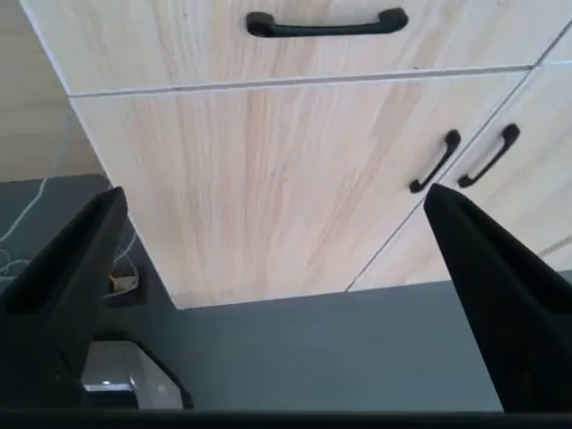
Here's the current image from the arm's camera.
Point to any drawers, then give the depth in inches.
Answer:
(x=263, y=143), 19 inches
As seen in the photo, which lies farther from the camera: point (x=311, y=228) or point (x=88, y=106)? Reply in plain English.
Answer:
Measured from the camera, the farther of point (x=311, y=228) and point (x=88, y=106) is point (x=311, y=228).
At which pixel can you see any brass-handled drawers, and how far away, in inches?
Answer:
I don't see any brass-handled drawers in this image.
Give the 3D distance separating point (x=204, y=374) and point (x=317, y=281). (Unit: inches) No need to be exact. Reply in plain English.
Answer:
The actual distance between point (x=204, y=374) and point (x=317, y=281) is close to 15 inches.
